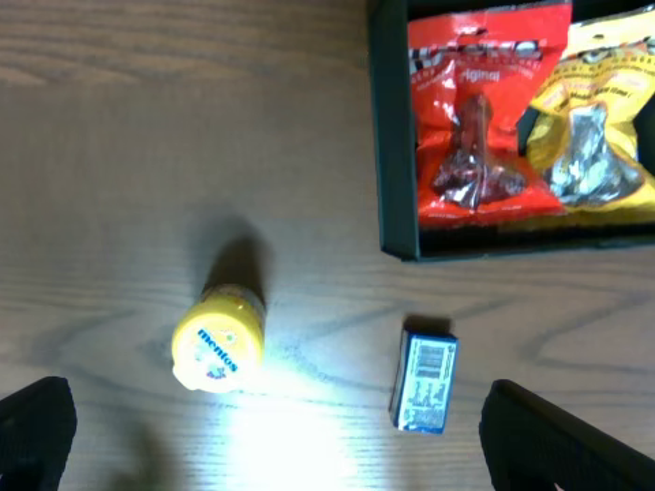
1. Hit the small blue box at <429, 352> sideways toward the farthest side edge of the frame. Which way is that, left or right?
Left
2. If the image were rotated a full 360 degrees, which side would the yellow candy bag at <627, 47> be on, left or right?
Right
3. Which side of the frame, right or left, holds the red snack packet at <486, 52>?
Right
